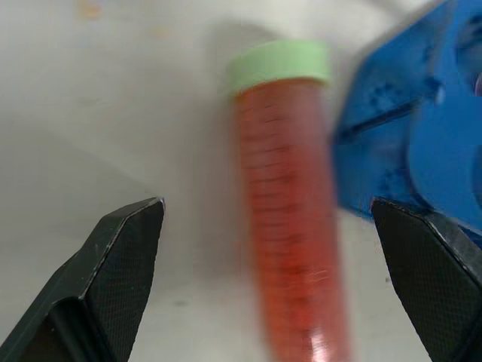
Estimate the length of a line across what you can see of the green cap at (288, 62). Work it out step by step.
Real size: about 3.6 cm
Opposite edges: (226, 71), (327, 57)
Apparent size = sqrt((327 - 226)^2 + (71 - 57)^2) = 102 px
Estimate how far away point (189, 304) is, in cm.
10.5
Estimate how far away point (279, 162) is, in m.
0.095
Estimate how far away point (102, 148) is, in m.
0.102
